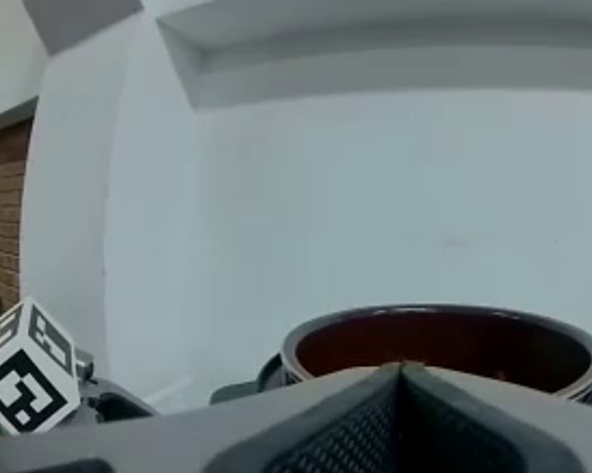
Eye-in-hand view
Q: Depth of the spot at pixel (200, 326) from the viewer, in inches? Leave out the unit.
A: 28.8
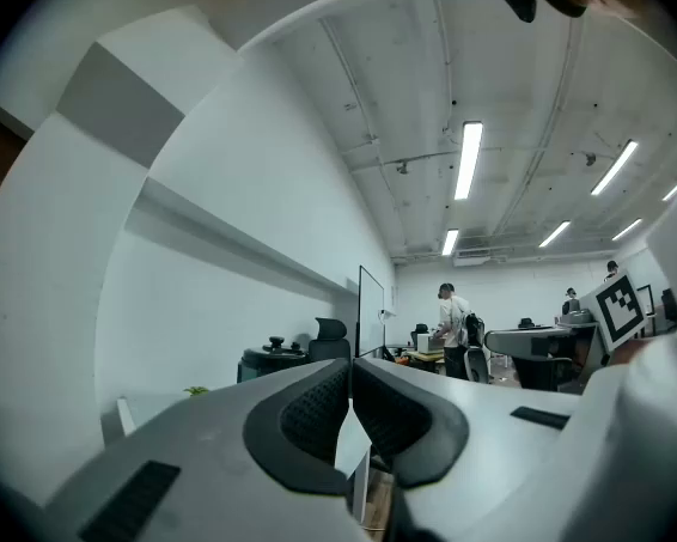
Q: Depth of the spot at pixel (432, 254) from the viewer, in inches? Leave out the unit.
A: 177.5
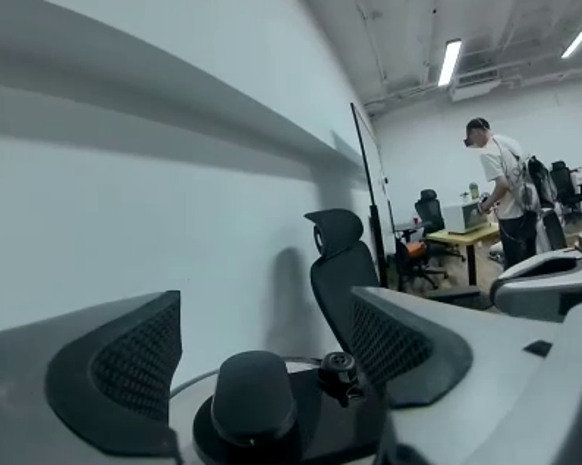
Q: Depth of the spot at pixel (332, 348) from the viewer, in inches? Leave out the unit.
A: 47.6
